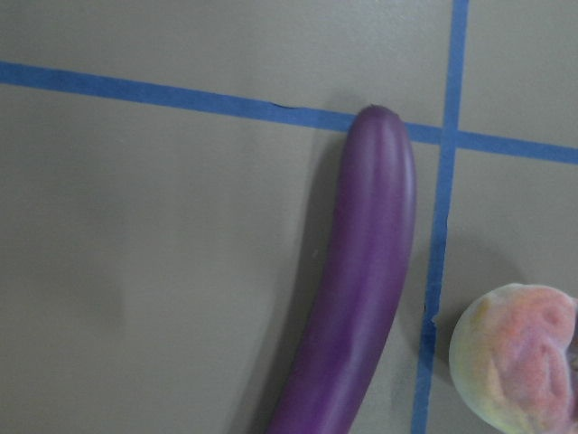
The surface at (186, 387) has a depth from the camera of two hundred twelve millimetres.
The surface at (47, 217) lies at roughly one hundred ninety-eight millimetres from the camera.
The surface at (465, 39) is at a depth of two hundred thirty-seven millimetres.
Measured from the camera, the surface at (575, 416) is one hundred seventy-nine millimetres away.
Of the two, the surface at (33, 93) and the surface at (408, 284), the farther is the surface at (408, 284).
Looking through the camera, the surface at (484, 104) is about two hundred forty-one millimetres away.
